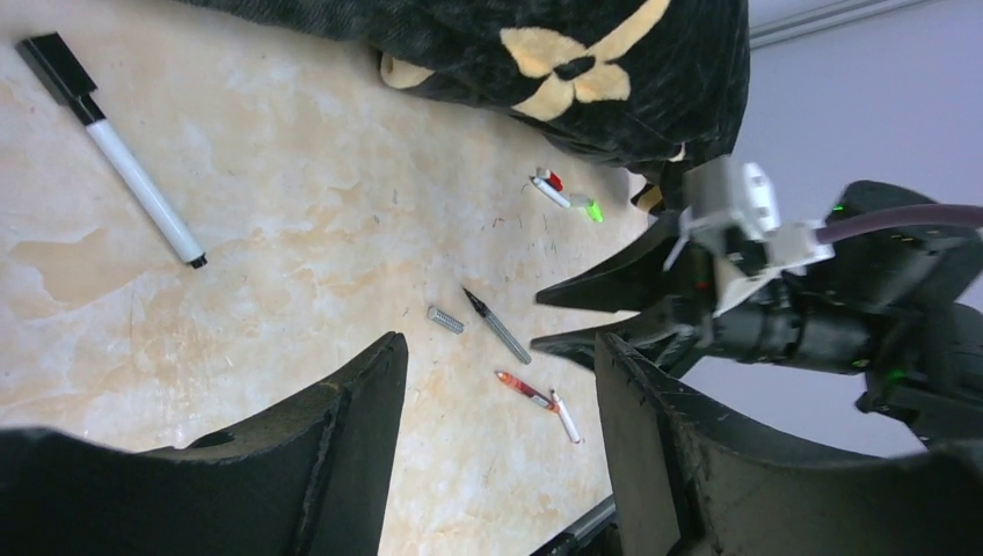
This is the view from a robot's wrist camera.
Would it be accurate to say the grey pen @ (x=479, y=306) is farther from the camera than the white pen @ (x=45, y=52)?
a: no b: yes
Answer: b: yes
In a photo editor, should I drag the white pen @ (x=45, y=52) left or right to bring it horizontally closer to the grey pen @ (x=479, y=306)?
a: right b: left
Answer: a: right
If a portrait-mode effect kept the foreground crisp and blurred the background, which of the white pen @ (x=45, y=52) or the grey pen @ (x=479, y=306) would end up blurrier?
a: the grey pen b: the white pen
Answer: a: the grey pen
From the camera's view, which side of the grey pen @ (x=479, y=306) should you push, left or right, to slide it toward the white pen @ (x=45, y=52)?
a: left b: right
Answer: b: right
